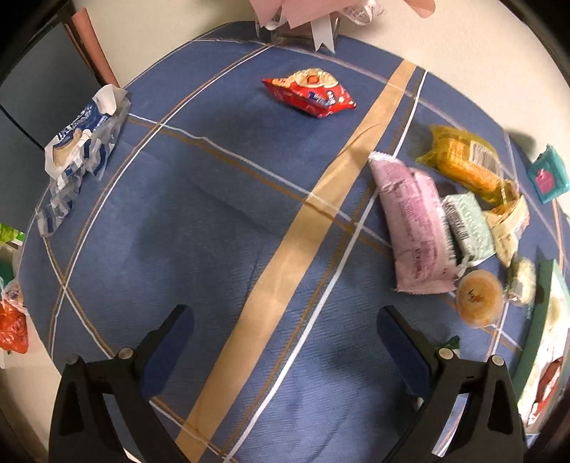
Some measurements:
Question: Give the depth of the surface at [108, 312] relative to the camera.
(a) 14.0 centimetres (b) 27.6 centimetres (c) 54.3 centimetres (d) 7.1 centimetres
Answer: a

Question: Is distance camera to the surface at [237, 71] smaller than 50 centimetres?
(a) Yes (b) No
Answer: a

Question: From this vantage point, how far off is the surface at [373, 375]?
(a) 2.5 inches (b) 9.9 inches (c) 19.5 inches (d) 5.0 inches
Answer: d

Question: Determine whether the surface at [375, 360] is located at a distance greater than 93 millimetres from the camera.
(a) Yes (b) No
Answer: a

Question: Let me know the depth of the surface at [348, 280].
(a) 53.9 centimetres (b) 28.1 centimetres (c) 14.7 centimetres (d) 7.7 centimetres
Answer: c

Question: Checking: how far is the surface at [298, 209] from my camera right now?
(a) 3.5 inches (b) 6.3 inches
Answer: b

